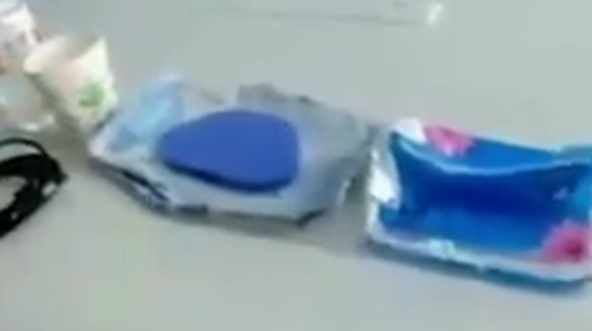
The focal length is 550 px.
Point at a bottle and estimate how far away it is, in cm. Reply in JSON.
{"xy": [1, 22], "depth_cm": 44.5}
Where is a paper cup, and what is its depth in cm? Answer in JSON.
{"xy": [71, 74], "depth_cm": 41.1}
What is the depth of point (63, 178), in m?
0.399
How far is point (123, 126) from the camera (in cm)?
42.8
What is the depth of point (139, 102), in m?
0.439
